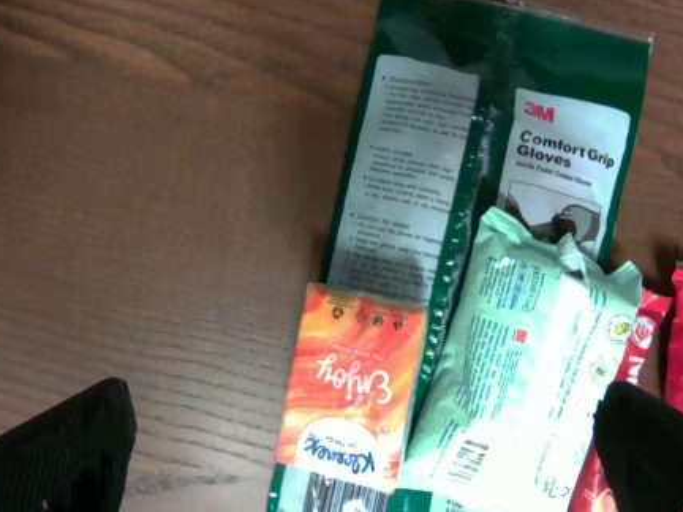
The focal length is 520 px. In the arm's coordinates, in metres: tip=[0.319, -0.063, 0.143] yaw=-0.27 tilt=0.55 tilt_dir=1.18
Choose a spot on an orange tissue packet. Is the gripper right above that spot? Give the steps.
Orange tissue packet: at (348, 406)
Going straight down, the gripper lands at: (338, 338)
Gap right in the image ≈ 0.004 m
Gap up in the image ≈ -0.026 m
Image right, in the arm's axes = (cos(yaw), sin(yaw)) = (cos(-0.27), sin(-0.27)) = (0.964, -0.267)
Image up, in the arm's axes = (-sin(yaw), cos(yaw)) = (0.267, 0.964)
Move = gap right × image right + gap up × image up = 0.004 × (0.964, -0.267) + (-0.026) × (0.267, 0.964) = (-0.003, -0.026) m
New position = tip + move = (0.319, -0.063) + (-0.003, -0.026) = (0.316, -0.089) m
Distance to move = √((-0.003)² + (-0.026)²) = 0.026 m
Lined up (within 0.02 m)? 0.026 ≥ 0.02, so no
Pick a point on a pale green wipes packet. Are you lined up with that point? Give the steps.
Pale green wipes packet: at (544, 313)
Going straight down, the gripper lands at: (338, 338)
Gap right in the image ≈ 0.085 m
Gap up in the image ≈ 0.010 m
Image right, in the arm's axes = (cos(yaw), sin(yaw)) = (cos(-0.27), sin(-0.27)) = (0.964, -0.267)
Image up, in the arm's axes = (-sin(yaw), cos(yaw)) = (0.267, 0.964)
Move = gap right × image right + gap up × image up = 0.085 × (0.964, -0.267) + 0.010 × (0.267, 0.964) = (0.085, -0.013) m
New position = tip + move = (0.319, -0.063) + (0.085, -0.013) = (0.404, -0.076) m
Distance to move = √(0.085² + (-0.013)²) = 0.086 m
Lined up (within 0.02 m)? 0.086 ≥ 0.02, so no
